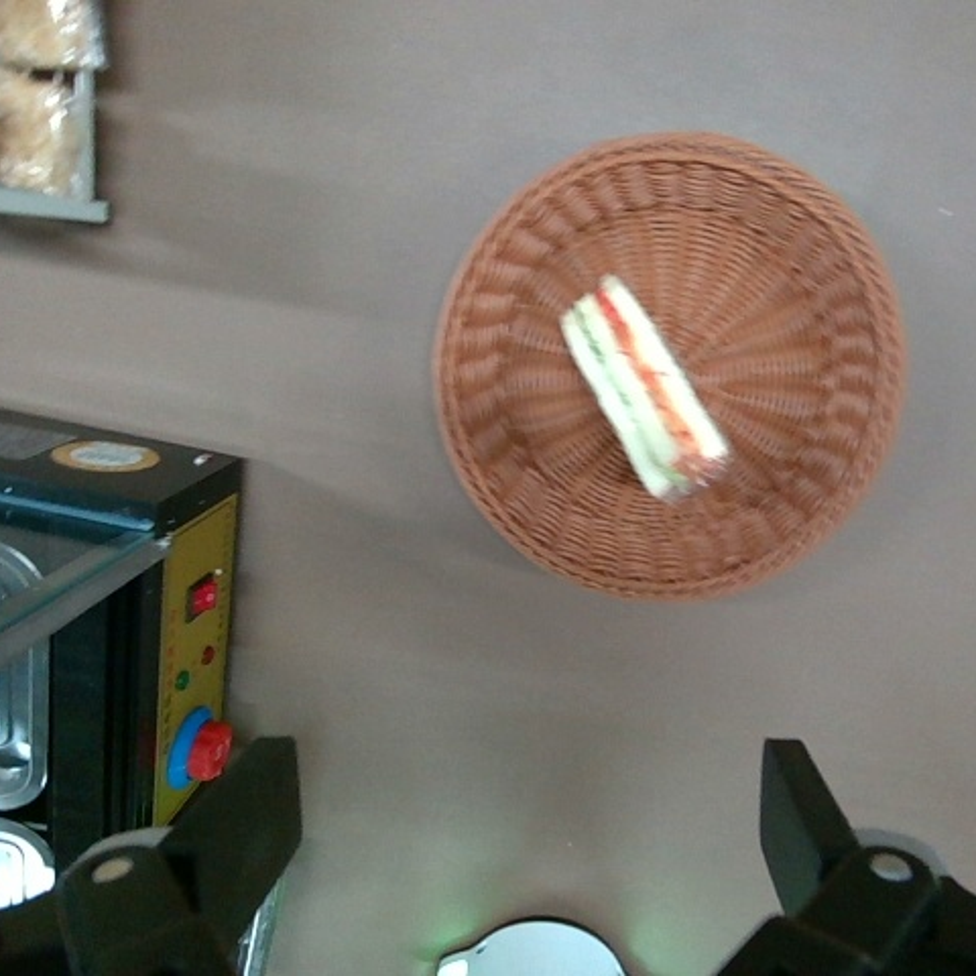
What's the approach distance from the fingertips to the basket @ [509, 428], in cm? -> Counting only the direction the gripper points, the basket @ [509, 428] is ahead of the jaw tips by 39.4 cm.
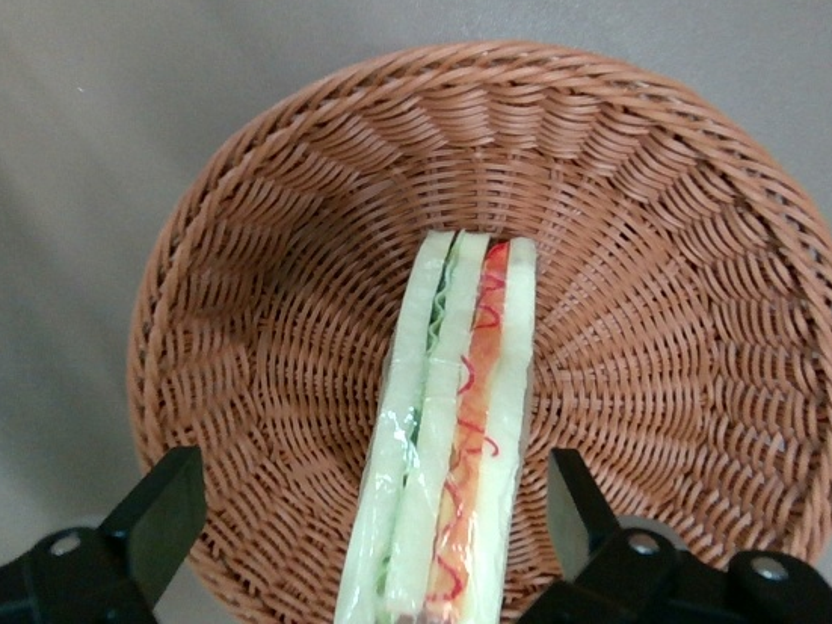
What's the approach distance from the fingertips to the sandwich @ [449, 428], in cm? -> Counting only the direction the gripper points, the sandwich @ [449, 428] is ahead of the jaw tips by 3.5 cm.
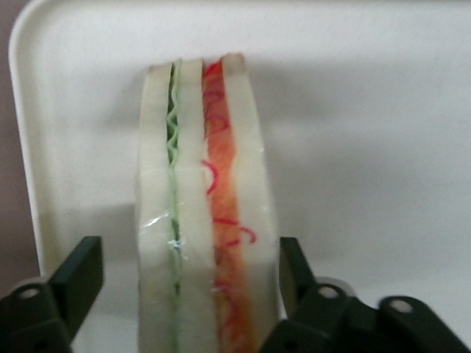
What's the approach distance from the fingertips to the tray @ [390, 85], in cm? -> Counting only the direction the gripper points, the tray @ [390, 85] is ahead of the jaw tips by 3.8 cm.
